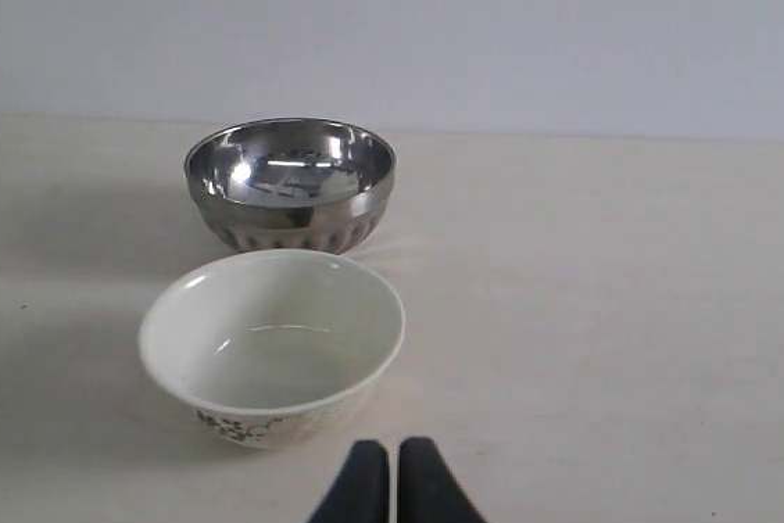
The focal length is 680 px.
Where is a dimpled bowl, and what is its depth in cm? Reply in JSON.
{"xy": [290, 179], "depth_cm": 49.1}
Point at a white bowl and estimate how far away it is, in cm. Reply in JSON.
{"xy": [272, 341], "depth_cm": 39.3}
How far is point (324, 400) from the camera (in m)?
0.294
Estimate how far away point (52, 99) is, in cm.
66.1
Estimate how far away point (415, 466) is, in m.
0.103
